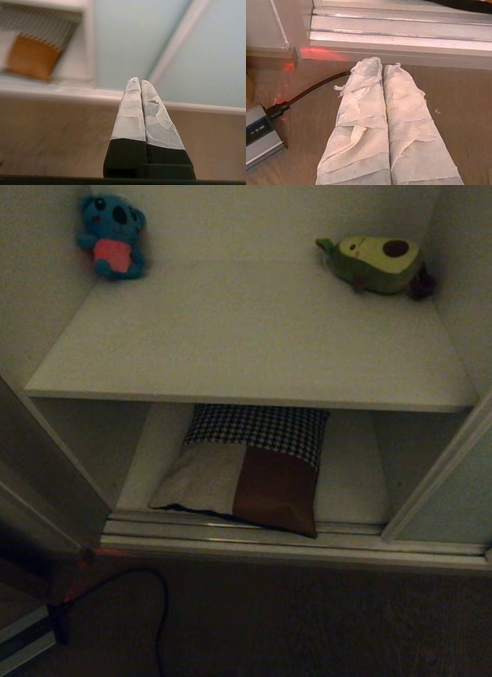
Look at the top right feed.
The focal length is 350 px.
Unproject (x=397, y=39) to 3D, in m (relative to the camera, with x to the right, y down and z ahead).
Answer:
(0.057, -0.113, 0.751)

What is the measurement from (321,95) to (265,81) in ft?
0.431

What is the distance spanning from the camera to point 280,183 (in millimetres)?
681

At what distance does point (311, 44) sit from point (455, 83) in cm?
33.2

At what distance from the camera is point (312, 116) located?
2.430ft

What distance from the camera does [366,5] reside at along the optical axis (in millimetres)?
777

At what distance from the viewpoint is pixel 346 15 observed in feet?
2.527

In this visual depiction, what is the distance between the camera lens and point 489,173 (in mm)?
711

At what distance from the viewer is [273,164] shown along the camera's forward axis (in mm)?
695

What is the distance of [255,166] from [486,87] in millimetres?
523

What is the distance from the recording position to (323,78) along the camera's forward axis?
77.9 cm

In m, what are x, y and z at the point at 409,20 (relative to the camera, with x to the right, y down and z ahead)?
(0.086, -0.158, 0.772)

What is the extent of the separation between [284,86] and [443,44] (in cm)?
35.9

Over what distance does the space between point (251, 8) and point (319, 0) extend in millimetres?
197

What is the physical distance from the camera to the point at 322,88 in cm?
76.9

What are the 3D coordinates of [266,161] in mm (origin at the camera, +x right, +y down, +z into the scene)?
(-211, 140, 698)

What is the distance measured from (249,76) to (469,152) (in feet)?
1.652

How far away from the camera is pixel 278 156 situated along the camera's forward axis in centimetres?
70.3
